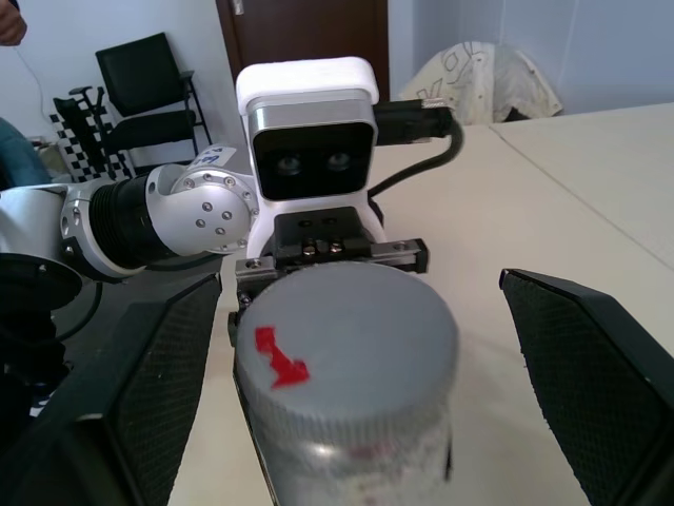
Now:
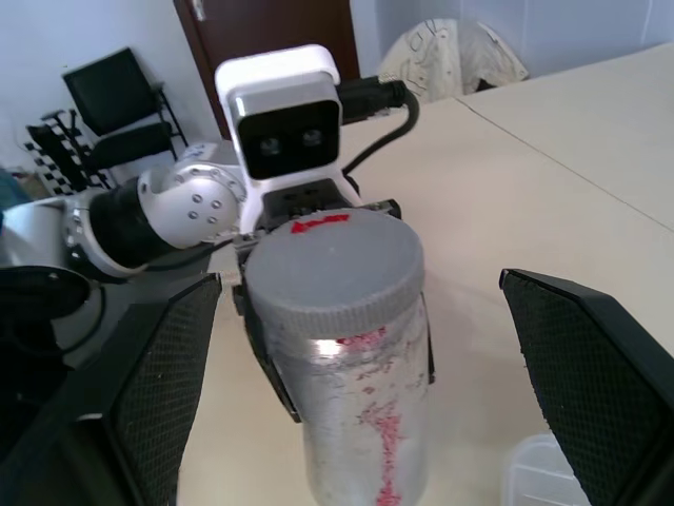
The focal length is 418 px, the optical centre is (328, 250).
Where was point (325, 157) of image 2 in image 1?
[351, 186]
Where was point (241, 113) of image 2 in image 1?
[260, 126]
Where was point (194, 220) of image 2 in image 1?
[201, 229]
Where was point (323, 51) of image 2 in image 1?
[364, 65]
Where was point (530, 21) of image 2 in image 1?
[571, 55]
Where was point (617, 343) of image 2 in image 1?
on the gripper
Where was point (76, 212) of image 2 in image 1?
[76, 203]
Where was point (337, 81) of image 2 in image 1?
[375, 101]
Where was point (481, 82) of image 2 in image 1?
[513, 111]
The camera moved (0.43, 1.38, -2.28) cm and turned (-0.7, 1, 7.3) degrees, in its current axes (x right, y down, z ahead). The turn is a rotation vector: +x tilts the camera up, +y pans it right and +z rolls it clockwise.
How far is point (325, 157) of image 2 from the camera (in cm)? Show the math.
Same point in image 1: (351, 186)
Lens distortion: small
Without the rotation = (351, 186) rotated by (0.7, -1, -7.3) degrees = (335, 179)
Disparity in y = 179 − 157 = 22 px
Pixels from centre = 179 − 250 = -71 px
Depth = (focal length × move down − pixels from centre × move ahead) / disparity = (418 × 1.38 − (-71) × (-2.28)) / 22 = (576.84 − 161.88) / 22 = 414.96 / 22 = 18.9 cm
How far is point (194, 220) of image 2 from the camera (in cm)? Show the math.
Same point in image 1: (201, 229)
Lens distortion: small
Without the rotation = (201, 229) rotated by (0.7, -1, -7.3) degrees = (191, 241)
Disparity in y = 241 − 220 = 21 px
Pixels from centre = 241 − 250 = -9 px
Depth = (focal length × move down − pixels from centre × move ahead) / disparity = (418 × 1.38 − (-9) × (-2.28)) / 21 = (576.84 − 20.52) / 21 = 556.32 / 21 = 26.5 cm
